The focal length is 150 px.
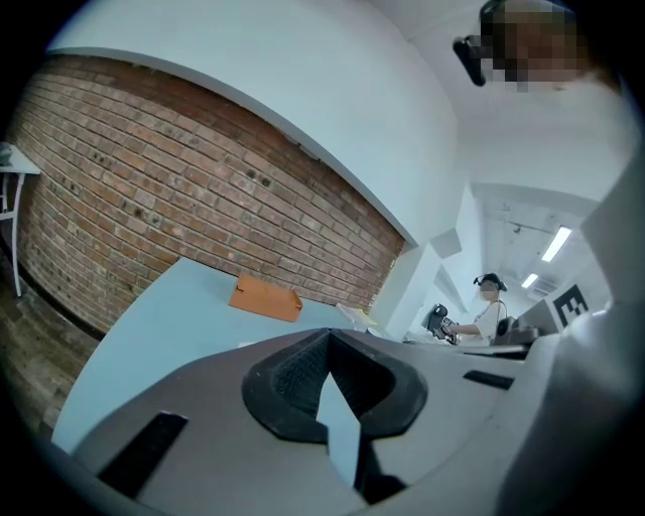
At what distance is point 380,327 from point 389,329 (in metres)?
0.116

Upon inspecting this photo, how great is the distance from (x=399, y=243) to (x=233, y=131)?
1224 millimetres

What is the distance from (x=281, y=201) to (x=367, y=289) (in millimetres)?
820

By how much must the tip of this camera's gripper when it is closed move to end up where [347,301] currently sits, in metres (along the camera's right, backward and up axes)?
(0.149, -0.889, -0.253)

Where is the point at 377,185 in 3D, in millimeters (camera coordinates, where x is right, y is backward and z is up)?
(268, -698, 357)

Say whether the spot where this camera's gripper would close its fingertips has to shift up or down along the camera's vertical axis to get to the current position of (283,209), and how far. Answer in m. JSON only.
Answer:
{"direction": "up", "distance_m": 0.269}

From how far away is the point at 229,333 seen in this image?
32.1 centimetres

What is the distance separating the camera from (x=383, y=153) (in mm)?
661

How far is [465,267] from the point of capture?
1868 mm

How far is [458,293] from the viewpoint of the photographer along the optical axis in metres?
2.085

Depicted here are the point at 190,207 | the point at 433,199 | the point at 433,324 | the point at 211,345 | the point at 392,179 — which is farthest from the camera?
the point at 433,324

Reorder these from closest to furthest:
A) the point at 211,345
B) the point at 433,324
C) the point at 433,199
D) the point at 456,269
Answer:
the point at 211,345 → the point at 433,199 → the point at 456,269 → the point at 433,324

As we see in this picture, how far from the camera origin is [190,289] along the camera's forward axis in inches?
14.62

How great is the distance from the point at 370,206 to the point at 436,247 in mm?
675

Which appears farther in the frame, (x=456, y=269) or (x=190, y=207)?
(x=456, y=269)

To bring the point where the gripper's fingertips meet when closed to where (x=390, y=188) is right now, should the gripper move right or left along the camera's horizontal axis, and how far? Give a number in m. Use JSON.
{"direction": "right", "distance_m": 0.350}

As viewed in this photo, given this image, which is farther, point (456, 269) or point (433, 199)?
point (456, 269)

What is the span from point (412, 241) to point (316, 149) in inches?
34.44

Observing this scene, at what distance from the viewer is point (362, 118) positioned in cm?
55.7

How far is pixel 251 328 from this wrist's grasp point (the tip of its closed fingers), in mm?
383

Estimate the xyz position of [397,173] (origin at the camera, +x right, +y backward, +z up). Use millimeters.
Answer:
(410, -737, 464)

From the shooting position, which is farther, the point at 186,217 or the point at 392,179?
the point at 392,179

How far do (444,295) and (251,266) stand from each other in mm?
2816

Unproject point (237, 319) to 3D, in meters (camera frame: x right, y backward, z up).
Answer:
(-0.249, -0.384, -0.182)

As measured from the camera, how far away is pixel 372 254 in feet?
3.259

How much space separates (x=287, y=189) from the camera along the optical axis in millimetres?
641

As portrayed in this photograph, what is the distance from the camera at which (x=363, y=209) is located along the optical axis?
0.860m
